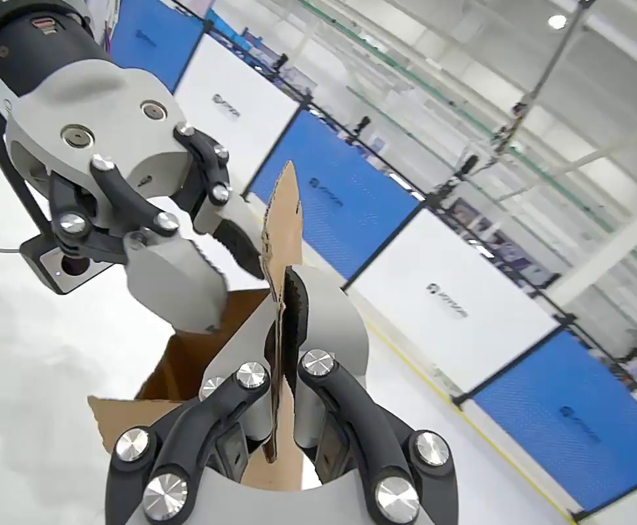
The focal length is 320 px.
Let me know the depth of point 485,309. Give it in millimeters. Around 2497 millimeters
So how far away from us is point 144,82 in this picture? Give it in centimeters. Around 15.1 centimeters
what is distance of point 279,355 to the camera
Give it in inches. Around 4.2 inches
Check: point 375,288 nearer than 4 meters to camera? Yes
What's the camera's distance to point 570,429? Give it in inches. Around 93.2 inches
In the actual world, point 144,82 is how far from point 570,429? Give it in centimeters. Around 326.9 centimeters
